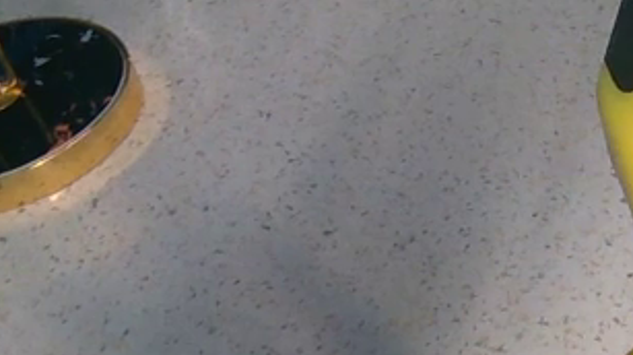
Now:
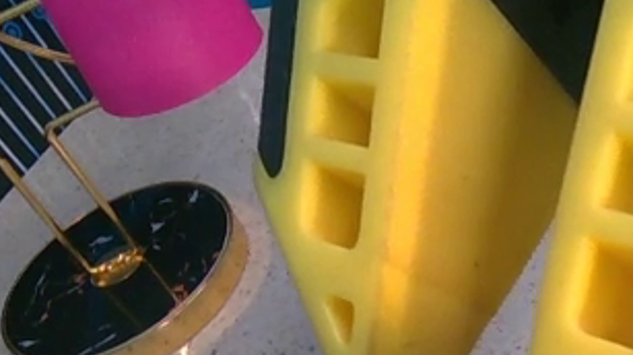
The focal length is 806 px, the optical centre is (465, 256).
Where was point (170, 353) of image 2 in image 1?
[44, 196]
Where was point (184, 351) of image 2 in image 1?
[61, 196]
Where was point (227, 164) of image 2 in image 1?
[128, 10]
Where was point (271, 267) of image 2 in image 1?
[167, 122]
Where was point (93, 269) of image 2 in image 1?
out of view
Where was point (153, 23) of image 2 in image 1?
out of view
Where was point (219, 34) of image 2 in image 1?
out of view
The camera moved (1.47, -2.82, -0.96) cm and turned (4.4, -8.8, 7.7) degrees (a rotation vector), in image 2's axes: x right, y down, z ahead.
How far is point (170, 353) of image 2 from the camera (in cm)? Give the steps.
Match in image 1: (44, 196)
Lens distortion: small
With the camera's turn undone = (44, 196) rotated by (-4.4, 8.8, -7.7) degrees = (191, 305)
Parallax in y = 305 - 353 = -48 px
Pixels from centre = 305 - 256 = 49 px
Depth = (focal length * move down - pixels from centre * move ahead) / parallax = (806 * (-2.82) - 49 * (-0.96)) / (-48) = (-2272.92 - (-47.04)) / (-48) = -2225.88 / (-48) = 46.4 cm
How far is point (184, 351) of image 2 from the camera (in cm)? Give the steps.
Match in image 1: (61, 196)
Lens distortion: small
With the camera's turn undone = (61, 196) rotated by (-4.4, 8.8, -7.7) degrees = (206, 303)
Parallax in y = 303 - 351 = -48 px
Pixels from centre = 303 - 256 = 47 px
Depth = (focal length * move down - pixels from centre * move ahead) / parallax = (806 * (-2.82) - 47 * (-0.96)) / (-48) = (-2272.92 - (-45.12)) / (-48) = -2227.8 / (-48) = 46.4 cm
